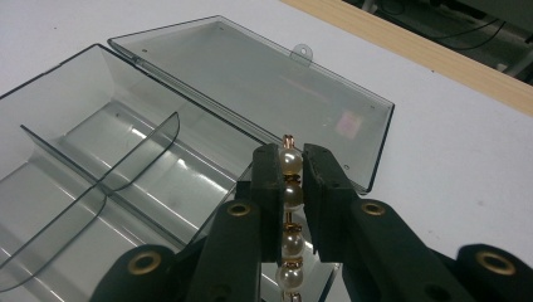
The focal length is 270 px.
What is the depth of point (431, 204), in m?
0.19
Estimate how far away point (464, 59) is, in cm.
32.5
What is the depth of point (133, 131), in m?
0.19
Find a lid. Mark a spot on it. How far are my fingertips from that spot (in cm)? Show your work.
Where the fingertips would meet: pixel (287, 166), depth ≈ 11.2 cm
Lid: pixel (255, 82), depth ≈ 22.9 cm
Ahead = object depth − fingertip depth = 22.9 − 11.2 = 11.7 cm
Right of the fingertips ≈ -1.7 cm
Down from the fingertips ≈ -6.4 cm
Straight-line distance = √(ahead² + right² + down²) = √(11.7² + (-1.7)² + (-6.4)²) = 13.4 cm
